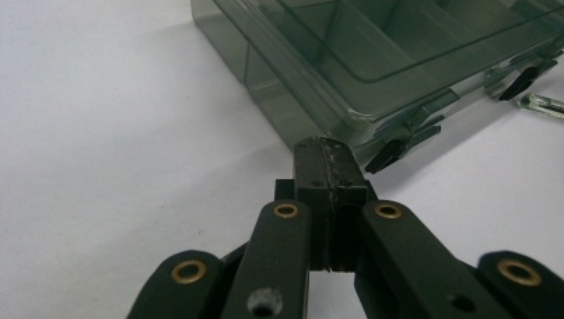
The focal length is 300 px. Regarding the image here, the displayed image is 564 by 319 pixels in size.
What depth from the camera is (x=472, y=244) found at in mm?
134

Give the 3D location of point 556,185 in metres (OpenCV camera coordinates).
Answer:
(0.150, 0.014, 0.163)

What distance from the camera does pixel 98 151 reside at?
12.3cm

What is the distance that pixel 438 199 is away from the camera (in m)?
0.143

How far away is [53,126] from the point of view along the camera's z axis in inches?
4.93

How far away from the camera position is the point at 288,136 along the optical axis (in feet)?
0.446

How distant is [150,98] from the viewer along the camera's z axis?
0.142m

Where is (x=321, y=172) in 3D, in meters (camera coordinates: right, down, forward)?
(0.011, 0.004, 0.084)

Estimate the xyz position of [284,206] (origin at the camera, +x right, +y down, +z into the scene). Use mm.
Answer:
(1, 12, 75)

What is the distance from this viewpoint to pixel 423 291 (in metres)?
0.050

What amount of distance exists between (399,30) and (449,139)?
6.7cm

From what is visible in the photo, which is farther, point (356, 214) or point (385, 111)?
point (385, 111)

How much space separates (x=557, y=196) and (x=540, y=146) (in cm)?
3.4

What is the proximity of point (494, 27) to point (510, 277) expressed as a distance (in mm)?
172

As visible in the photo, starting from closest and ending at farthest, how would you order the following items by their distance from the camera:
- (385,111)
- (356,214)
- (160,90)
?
(356,214)
(385,111)
(160,90)

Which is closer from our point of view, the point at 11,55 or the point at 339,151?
the point at 339,151

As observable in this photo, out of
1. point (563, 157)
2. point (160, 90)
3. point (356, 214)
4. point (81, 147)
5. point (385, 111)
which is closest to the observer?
point (356, 214)

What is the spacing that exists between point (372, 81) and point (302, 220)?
0.206 ft

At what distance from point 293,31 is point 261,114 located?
0.045m

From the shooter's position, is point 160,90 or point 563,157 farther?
point 563,157

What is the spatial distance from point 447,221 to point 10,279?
0.166m

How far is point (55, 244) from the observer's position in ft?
0.336

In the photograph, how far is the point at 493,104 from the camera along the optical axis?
190mm
